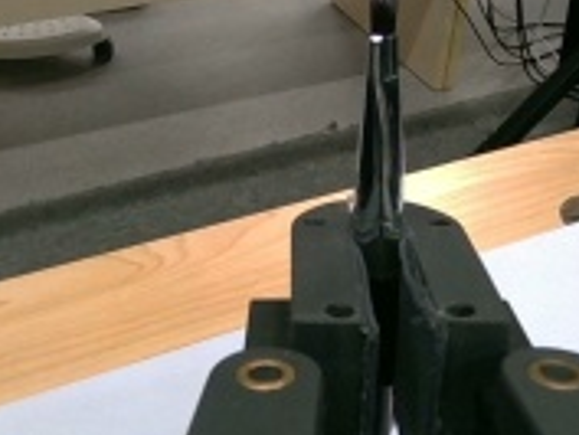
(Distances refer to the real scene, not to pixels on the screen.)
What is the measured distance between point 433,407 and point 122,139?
5.071ft

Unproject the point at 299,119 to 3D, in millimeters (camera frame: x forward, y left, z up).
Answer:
(1639, -23, 226)

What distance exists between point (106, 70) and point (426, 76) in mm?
807

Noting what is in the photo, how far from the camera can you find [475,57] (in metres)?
1.758

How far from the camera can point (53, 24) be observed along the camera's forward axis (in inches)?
67.27

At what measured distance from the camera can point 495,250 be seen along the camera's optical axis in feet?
1.209

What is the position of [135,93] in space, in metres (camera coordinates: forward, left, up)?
(1.719, 0.370, 0.299)

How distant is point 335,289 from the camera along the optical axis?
8.6cm

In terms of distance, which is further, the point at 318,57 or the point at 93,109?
the point at 318,57

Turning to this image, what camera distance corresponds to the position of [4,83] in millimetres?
1750

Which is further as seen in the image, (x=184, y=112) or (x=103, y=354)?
(x=184, y=112)

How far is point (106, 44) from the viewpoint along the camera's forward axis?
1.818 metres

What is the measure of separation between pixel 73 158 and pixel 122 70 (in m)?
0.387

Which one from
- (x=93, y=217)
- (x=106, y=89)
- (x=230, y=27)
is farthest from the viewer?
(x=230, y=27)

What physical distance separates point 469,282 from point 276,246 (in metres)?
0.312

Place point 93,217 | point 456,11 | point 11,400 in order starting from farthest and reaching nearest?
point 456,11 > point 93,217 > point 11,400

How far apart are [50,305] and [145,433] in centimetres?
10.8

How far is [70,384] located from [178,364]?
1.79 inches

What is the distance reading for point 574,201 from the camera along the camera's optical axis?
43.1cm

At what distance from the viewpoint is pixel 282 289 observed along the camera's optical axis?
1.214 feet

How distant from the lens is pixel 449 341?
78mm

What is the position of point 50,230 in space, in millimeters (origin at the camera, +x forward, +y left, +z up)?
(1334, 447, -25)

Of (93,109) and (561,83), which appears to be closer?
(561,83)
